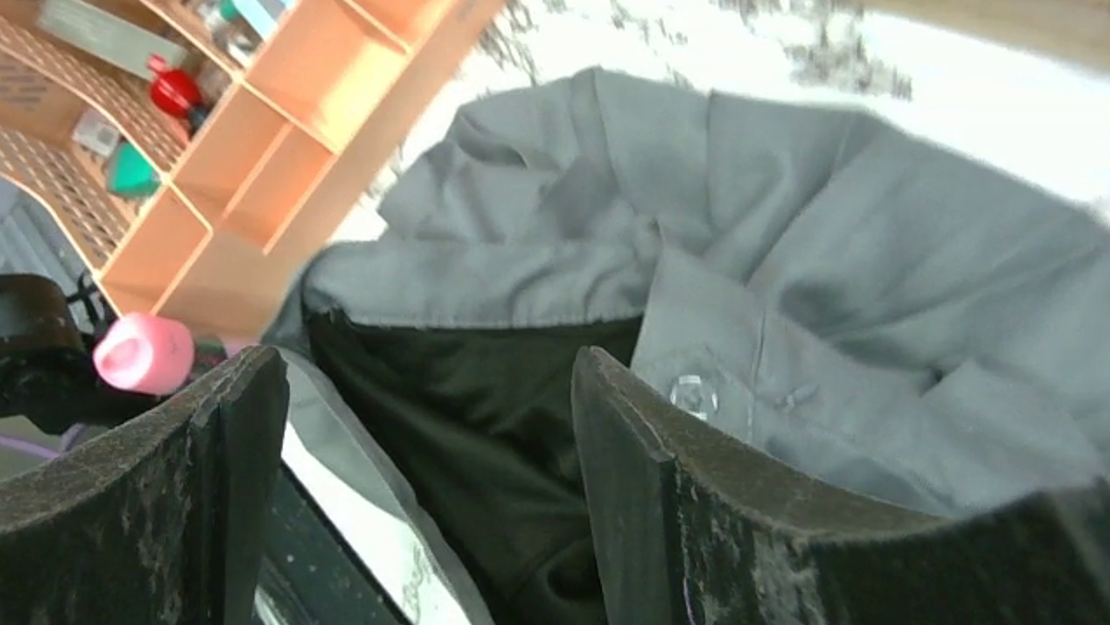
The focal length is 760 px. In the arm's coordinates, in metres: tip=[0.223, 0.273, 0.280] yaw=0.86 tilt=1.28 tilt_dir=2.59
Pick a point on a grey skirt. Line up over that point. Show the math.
Grey skirt: pixel (826, 227)
Where the gripper would land: (699, 476)
Offset right in the picture ≈ 0.076 m
Offset up in the picture ≈ 0.097 m
Picture right, in the arm's axes = (cos(yaw), sin(yaw)) = (cos(0.86), sin(0.86)) = (0.652, 0.758)
Picture up, in the arm's axes = (-sin(yaw), cos(yaw)) = (-0.758, 0.652)
Move = offset right × picture right + offset up × picture up = 0.076 × (0.652, 0.758) + 0.097 × (-0.758, 0.652) = (-0.024, 0.121) m
Target = tip + move = (0.223, 0.273) + (-0.024, 0.121) = (0.199, 0.394) m
Length of the move = √((-0.024)² + 0.121²) = 0.123 m
Lined up before the move (within 0.02 m)? 0.123 ≥ 0.02, so no
